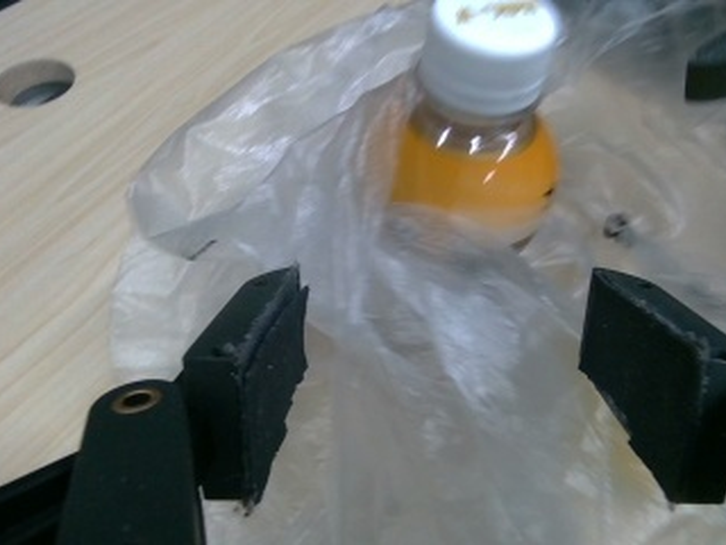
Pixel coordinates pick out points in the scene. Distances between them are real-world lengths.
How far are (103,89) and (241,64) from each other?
0.092m

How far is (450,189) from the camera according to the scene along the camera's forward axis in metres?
0.125

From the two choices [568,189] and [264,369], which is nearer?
[264,369]

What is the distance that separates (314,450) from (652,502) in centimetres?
14.4

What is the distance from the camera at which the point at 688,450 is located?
0.226 feet

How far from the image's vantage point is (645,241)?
26.8cm

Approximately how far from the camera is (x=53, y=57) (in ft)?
1.180

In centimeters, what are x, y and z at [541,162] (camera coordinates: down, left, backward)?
(-2.9, -4.7, -12.5)

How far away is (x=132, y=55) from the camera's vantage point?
14.22 inches

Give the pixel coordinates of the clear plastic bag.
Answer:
(296, 205)

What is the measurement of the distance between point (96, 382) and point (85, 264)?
0.068 m

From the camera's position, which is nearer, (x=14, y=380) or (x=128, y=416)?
(x=128, y=416)

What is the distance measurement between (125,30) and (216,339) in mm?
388

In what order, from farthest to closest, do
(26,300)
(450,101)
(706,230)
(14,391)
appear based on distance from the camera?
(706,230)
(26,300)
(14,391)
(450,101)

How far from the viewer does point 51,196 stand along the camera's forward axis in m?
0.293

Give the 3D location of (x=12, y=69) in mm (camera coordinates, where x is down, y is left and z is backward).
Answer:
(-139, 238, -354)

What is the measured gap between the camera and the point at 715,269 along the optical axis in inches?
10.52

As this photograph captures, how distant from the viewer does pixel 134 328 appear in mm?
245
